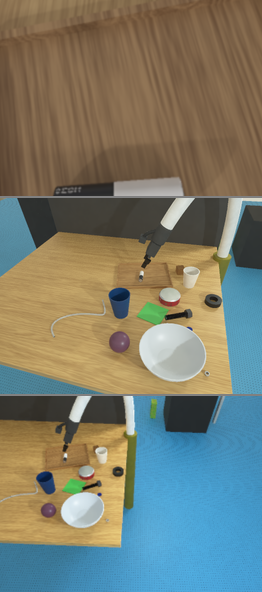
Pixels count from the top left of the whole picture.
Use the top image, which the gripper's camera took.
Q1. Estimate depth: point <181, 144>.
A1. approximately 17.7 centimeters

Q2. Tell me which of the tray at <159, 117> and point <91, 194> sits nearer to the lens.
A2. point <91, 194>

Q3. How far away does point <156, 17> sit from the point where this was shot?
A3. approximately 20.4 centimeters

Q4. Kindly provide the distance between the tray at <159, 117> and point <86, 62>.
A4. approximately 5.8 centimeters

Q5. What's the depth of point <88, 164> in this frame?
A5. approximately 17.5 centimeters

